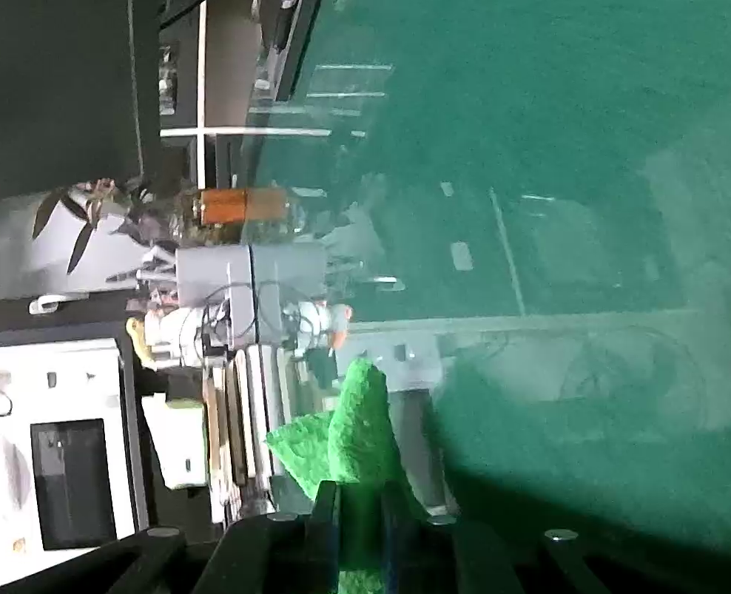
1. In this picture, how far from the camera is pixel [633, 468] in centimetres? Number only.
10.1
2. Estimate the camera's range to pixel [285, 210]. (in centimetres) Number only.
43.3
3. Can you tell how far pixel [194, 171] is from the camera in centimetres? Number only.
144.4
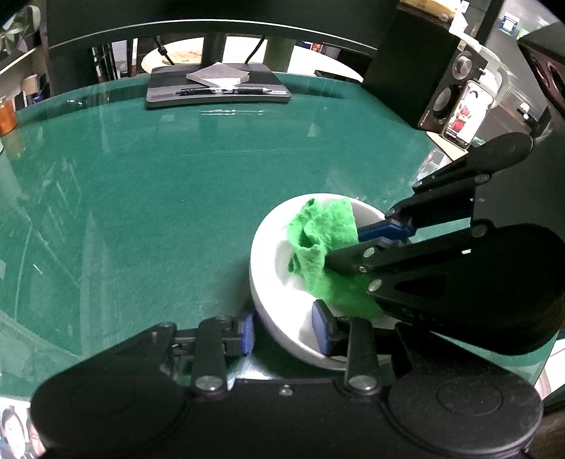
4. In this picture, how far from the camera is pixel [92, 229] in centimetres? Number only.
17.5
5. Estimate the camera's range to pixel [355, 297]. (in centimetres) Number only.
15.5
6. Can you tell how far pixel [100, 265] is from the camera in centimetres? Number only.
16.1
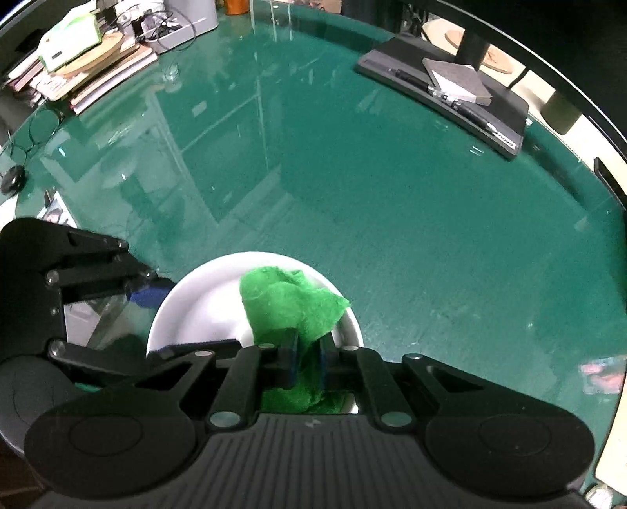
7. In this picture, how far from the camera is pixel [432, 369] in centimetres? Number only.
8.1
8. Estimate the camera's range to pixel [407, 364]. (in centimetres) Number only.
8.5
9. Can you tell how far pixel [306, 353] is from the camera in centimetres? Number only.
12.7
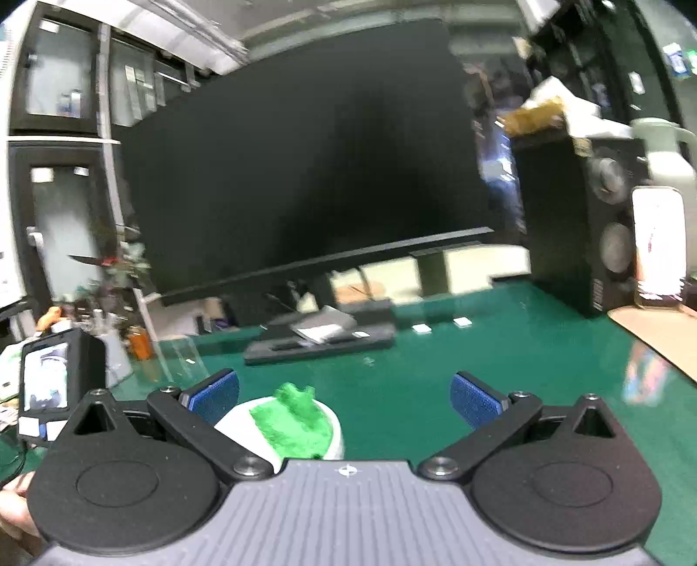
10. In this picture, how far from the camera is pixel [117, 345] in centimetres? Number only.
49.4
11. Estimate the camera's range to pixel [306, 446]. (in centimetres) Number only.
20.3
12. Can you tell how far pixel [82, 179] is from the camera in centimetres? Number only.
103.1
